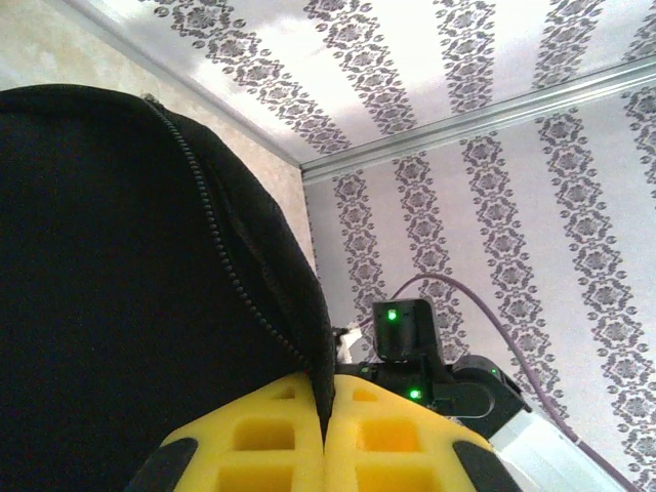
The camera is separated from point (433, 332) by 43 cm.
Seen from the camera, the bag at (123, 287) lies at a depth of 11 cm.
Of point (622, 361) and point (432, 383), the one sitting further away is point (622, 361).
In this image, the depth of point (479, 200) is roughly 75 cm.
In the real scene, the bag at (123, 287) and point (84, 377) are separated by 3 cm, point to point.
